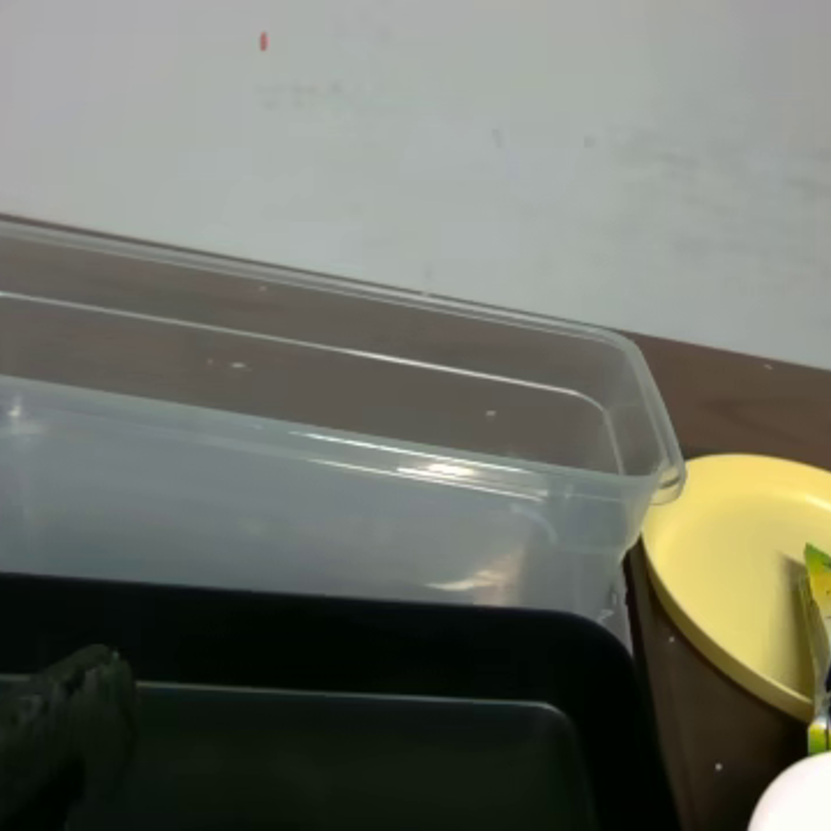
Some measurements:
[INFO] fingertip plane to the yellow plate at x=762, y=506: 28.5 centimeters.
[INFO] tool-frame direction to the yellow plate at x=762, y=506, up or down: Down.
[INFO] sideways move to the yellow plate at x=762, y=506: 16.0 centimeters to the right.
